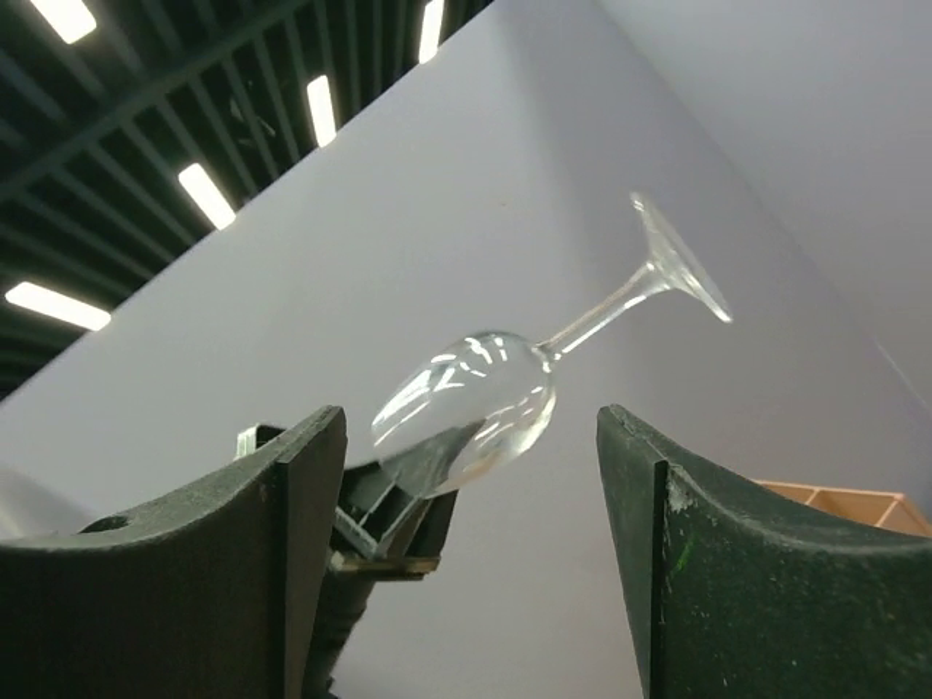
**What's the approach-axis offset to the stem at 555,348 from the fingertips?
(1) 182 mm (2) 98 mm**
2

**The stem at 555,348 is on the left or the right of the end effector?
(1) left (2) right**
2

